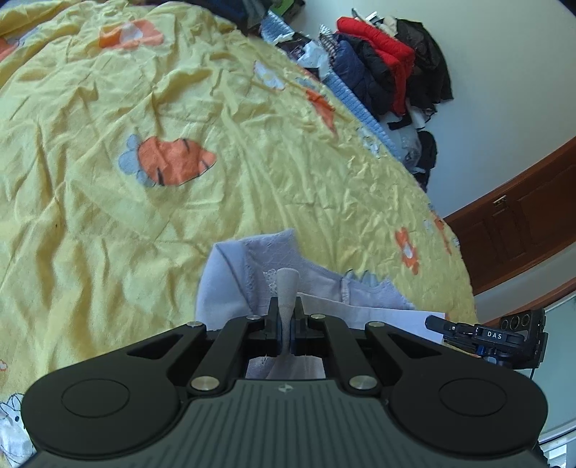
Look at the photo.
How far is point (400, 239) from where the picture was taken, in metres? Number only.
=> 0.46
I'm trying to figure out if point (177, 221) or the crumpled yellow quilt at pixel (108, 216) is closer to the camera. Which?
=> crumpled yellow quilt at pixel (108, 216)
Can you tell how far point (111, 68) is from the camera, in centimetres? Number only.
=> 17
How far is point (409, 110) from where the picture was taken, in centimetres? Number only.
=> 148
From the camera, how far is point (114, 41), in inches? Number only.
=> 7
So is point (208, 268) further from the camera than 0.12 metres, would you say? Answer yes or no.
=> Yes
